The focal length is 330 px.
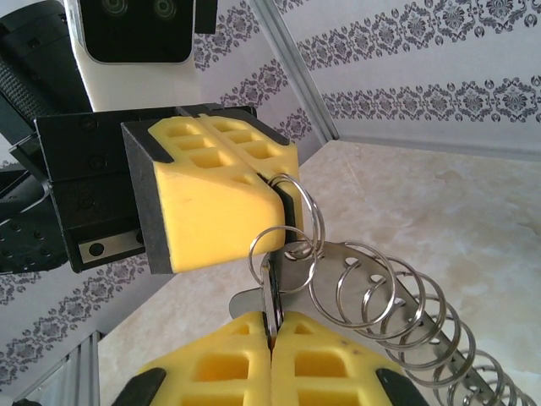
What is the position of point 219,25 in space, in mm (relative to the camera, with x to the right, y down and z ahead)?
(-109, -384, 702)

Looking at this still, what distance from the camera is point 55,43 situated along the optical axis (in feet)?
0.576

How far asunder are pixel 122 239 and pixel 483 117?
565 mm

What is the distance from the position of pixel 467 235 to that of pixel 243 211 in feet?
1.387

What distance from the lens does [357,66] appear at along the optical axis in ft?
2.151

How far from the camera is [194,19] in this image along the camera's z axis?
0.139 meters

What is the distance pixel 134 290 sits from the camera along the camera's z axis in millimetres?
746

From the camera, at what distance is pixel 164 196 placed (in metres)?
0.093

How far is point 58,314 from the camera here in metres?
0.685

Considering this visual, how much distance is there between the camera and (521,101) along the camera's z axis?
0.455 metres

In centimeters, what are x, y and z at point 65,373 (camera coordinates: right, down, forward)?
(-41.3, 33.5, 66.1)

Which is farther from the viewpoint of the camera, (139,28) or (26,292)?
(26,292)

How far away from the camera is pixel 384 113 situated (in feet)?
2.255

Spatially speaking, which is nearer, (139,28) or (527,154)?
(139,28)

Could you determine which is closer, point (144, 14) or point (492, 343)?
point (144, 14)

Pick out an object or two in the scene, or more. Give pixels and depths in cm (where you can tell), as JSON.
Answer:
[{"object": "key", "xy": [270, 292], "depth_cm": 8.7}, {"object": "keyring", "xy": [320, 216]}, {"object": "wire coil", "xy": [394, 297]}]

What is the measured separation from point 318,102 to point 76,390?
795mm

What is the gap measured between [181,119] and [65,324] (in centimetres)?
75.3
